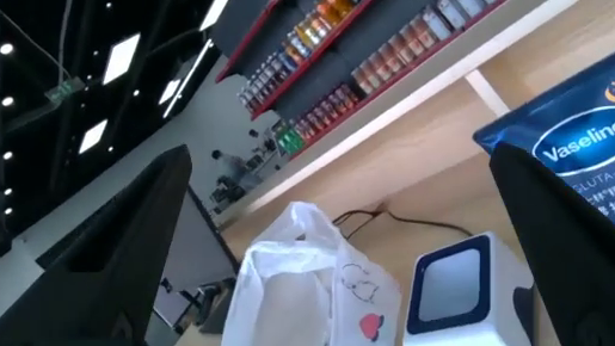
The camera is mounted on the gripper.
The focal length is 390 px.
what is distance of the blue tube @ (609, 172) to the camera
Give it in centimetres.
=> 20.0 centimetres.
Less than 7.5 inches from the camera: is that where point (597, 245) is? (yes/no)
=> Yes.
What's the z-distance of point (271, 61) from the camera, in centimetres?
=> 253.0 centimetres.
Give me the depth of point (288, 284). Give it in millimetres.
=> 608 millimetres.
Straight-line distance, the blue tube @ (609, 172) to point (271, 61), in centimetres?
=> 246.9 centimetres.
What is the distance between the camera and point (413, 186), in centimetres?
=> 73.0 centimetres.
